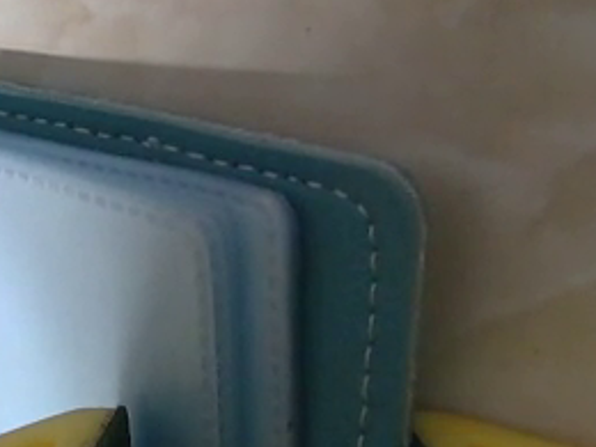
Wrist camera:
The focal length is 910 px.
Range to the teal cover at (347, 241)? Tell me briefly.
8.5 cm from the camera.

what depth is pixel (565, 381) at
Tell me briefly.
Close to 8.6 cm.

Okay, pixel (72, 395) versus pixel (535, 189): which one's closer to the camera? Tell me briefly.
Pixel (535, 189) sits closer.

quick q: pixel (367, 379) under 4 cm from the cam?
No

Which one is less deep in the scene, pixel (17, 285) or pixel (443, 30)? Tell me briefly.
That's pixel (443, 30).

